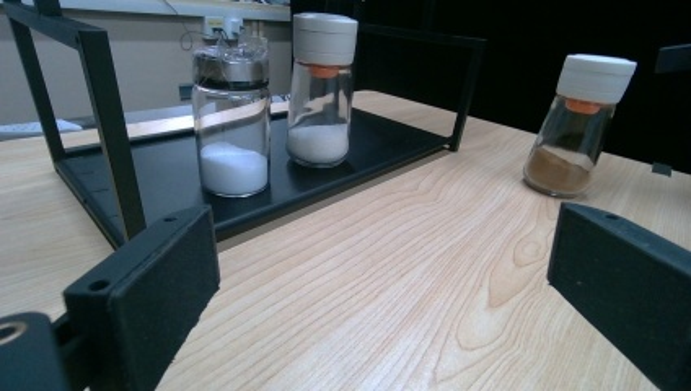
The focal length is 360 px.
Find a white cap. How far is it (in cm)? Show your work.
Position in the image: (597, 79)
Edge pixels: (591, 99), (600, 56)
Size in pixels = √((600 − 591)² + (99 − 56)²) = 44 px
Real size ≈ 3.8 cm
Distance from the camera = focal length × real size / size in pixels = 360 × 3.8 / 44 = 31.1 cm
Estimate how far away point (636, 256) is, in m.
0.070
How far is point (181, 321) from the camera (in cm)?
7.7
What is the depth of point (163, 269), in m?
0.069
